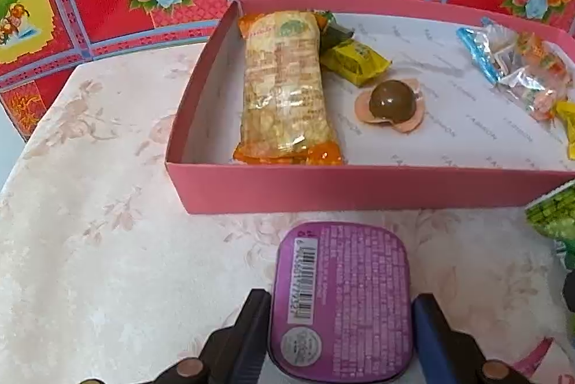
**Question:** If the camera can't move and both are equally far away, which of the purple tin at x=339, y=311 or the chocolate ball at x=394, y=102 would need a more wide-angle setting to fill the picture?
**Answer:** The purple tin

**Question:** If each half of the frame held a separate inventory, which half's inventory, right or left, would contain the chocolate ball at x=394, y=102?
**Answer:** Right

